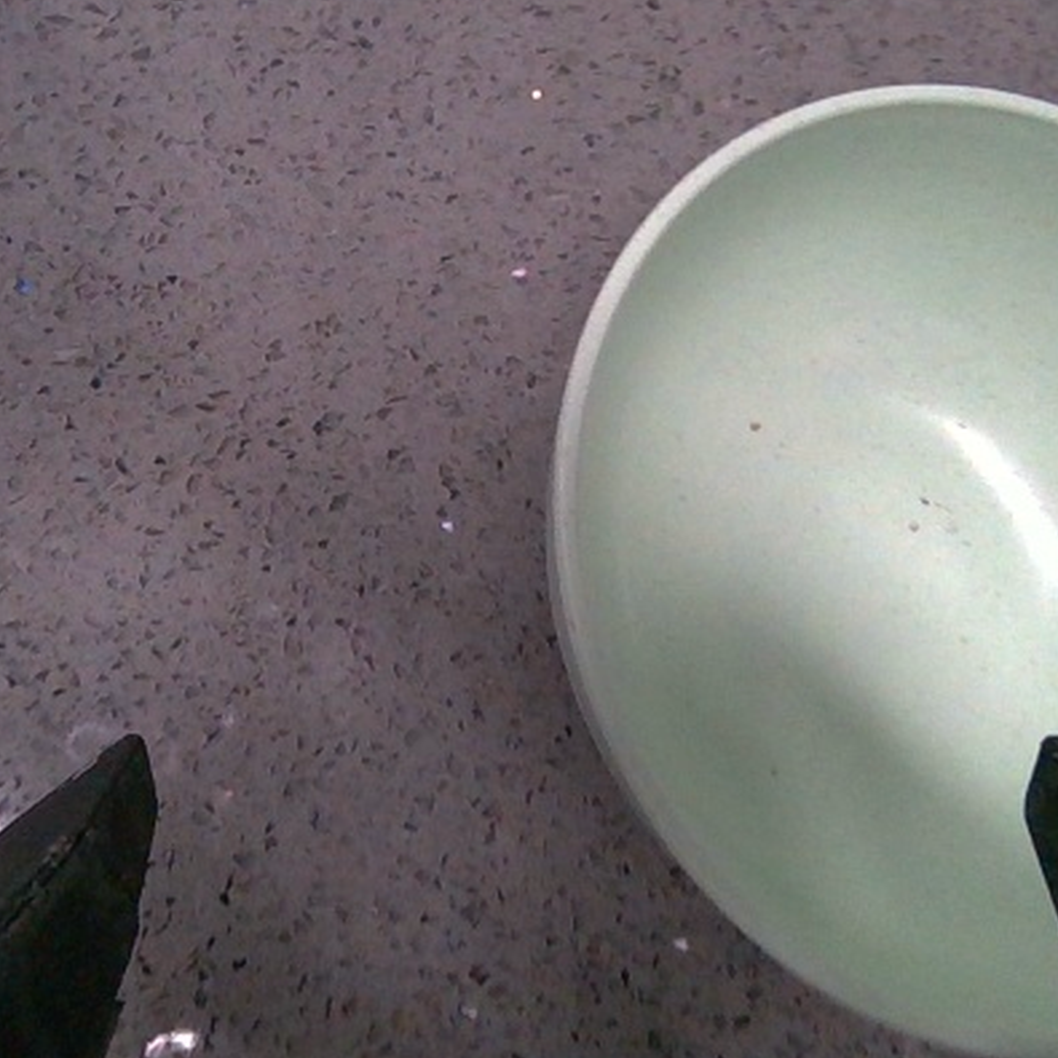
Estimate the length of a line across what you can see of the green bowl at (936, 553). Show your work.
Physical size ≈ 13.1 cm
Opposite edges: (944, 87), (944, 1045)
Size in pixels = 1045 - 87 = 958 px
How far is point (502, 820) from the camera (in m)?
0.180
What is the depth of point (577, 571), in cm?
13.1
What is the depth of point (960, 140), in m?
0.162
